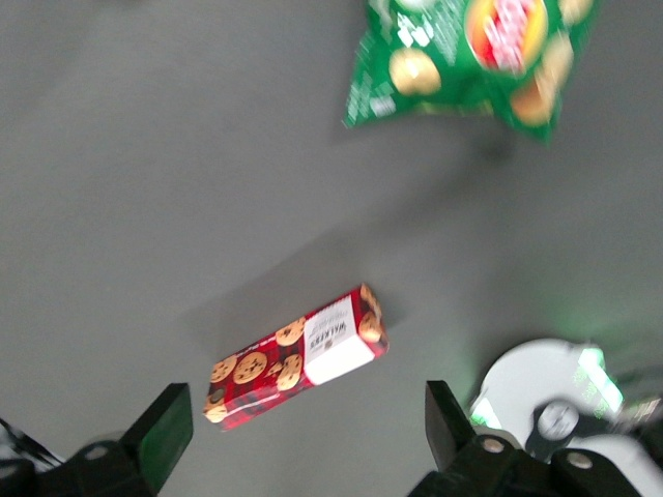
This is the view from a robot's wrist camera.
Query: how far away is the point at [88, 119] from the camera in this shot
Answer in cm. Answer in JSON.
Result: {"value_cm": 42.4}
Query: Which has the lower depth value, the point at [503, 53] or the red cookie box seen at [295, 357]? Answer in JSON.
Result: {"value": "point at [503, 53]"}
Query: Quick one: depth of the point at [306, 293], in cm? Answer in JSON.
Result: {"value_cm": 52.2}
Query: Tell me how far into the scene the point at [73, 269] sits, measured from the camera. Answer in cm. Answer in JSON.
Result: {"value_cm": 50.4}
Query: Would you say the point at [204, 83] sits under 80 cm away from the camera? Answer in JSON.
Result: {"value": true}
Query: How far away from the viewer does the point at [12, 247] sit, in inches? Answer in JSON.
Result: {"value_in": 19.3}
